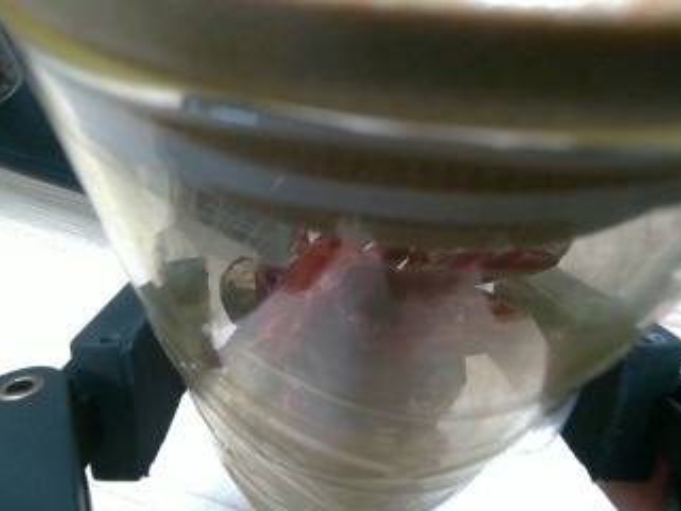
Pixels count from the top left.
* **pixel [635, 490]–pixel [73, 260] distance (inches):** 8.0
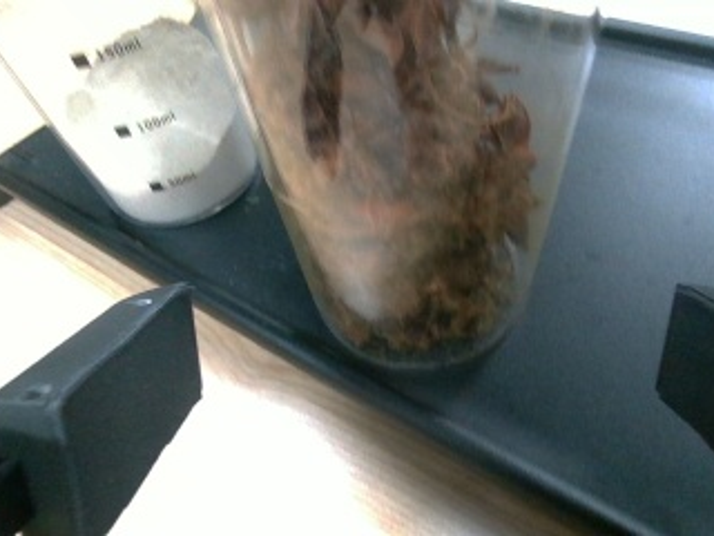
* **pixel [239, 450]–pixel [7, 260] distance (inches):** 4.9
